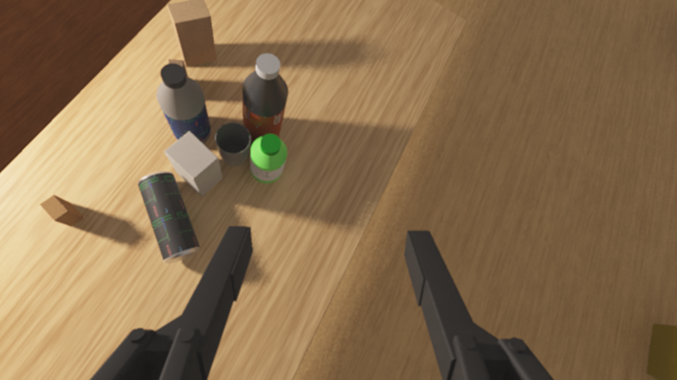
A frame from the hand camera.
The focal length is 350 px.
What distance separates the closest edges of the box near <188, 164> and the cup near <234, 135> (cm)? around 1.6 cm
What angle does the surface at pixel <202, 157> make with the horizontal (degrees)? around 0 degrees
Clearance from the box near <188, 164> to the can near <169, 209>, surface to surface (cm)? around 0.7 cm
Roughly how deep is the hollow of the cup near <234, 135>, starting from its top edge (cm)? around 7.7 cm
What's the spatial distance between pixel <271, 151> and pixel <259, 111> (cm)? around 5.9 cm
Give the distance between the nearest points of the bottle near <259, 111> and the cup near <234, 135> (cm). around 0.8 cm
